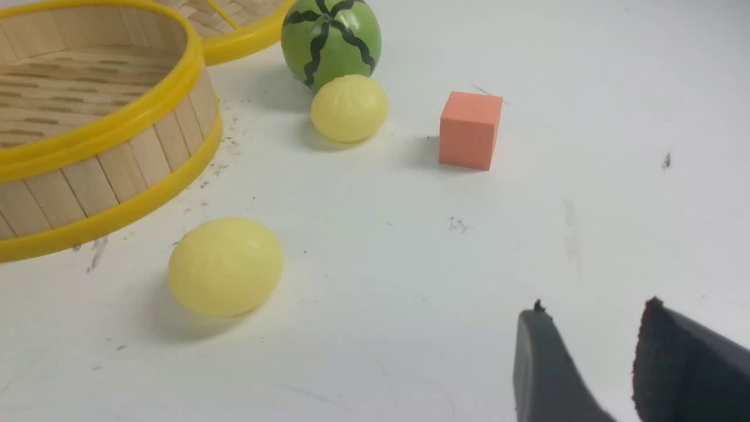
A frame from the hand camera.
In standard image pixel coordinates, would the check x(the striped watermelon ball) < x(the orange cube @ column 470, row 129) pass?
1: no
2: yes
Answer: 2
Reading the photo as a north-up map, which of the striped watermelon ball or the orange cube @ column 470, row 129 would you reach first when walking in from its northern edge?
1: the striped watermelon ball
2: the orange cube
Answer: 1
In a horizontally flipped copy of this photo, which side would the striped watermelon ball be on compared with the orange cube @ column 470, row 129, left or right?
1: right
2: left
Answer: 1
